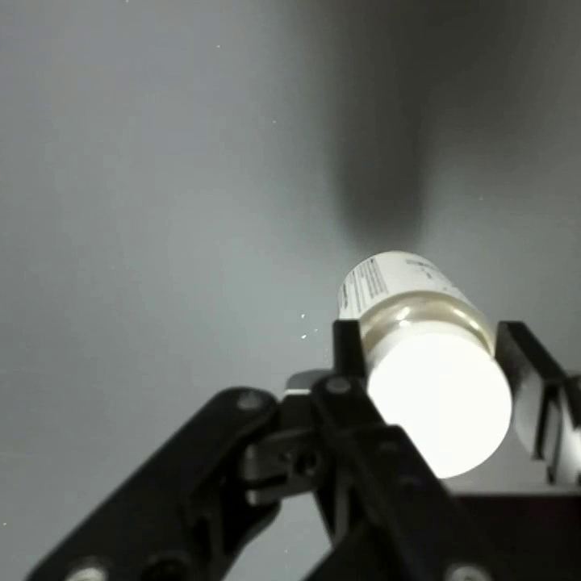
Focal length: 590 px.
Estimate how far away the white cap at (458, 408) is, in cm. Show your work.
Real span ≈ 4.2 cm
Edges: (390, 334), (496, 449)
Span in the image = √((496 - 390)² + (449 - 334)²) = 156 px
Distance from the camera = focal length · real span / span in the image = 590 · 4.2 / 156 = 15.9 cm
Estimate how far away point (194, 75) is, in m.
0.32
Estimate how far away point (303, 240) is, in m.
0.34
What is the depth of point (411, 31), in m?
0.31
